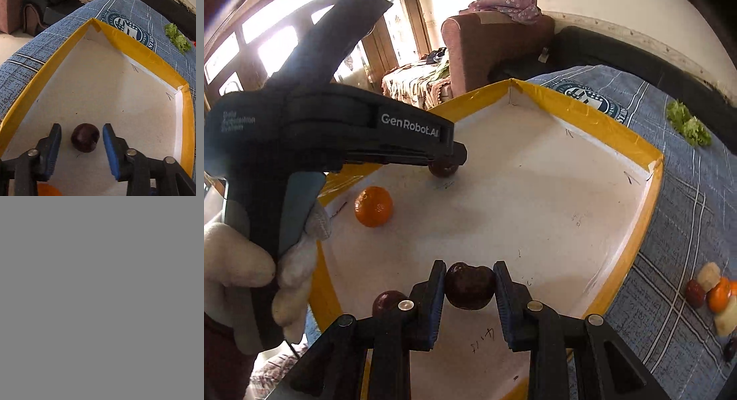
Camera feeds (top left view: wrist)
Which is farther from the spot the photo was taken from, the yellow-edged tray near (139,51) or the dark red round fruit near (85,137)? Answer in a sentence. Of the yellow-edged tray near (139,51) and the dark red round fruit near (85,137), the more distant from the viewpoint is the yellow-edged tray.
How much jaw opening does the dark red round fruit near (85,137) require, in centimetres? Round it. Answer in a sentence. The real-world width of the dark red round fruit near (85,137) is close to 3 cm.
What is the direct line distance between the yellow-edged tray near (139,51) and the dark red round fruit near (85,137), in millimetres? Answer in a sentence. The straight-line distance between the yellow-edged tray near (139,51) and the dark red round fruit near (85,137) is 176 mm.
